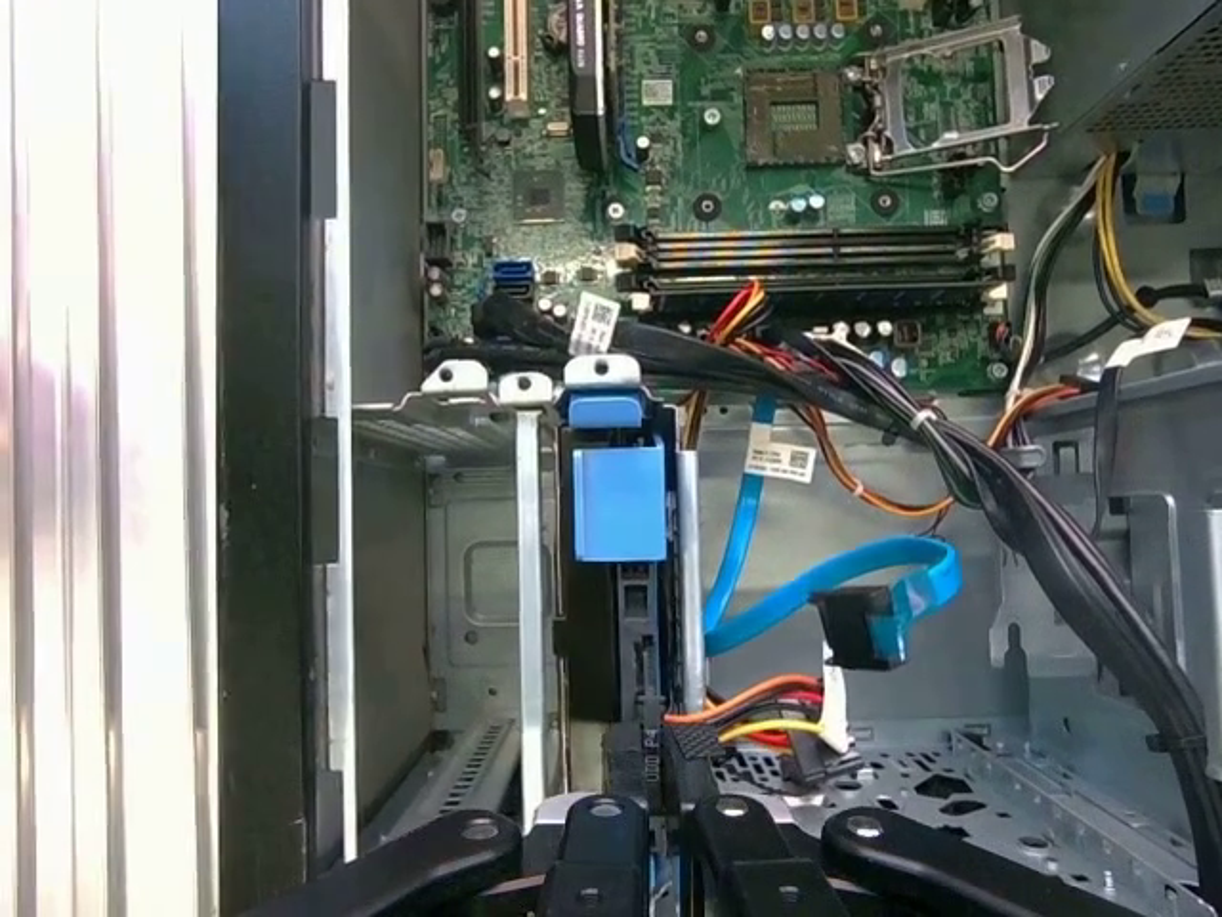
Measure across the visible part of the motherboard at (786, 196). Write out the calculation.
Actual size ≈ 24.3 cm
Edge pixels: (428, 196), (1003, 196)
Apparent size = 1003 - 428 = 575 px
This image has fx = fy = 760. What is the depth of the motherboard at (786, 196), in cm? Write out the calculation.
Depth = focal length · actual size / apparent size = 760 · 24.3 / 575 = 32.1 cm
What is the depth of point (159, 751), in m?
0.333
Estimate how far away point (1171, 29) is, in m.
0.232
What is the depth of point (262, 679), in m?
0.158
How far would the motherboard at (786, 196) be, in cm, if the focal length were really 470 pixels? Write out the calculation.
Depth = focal length · actual size / apparent size = 470 · 24.3 / 575 = 19.9 cm
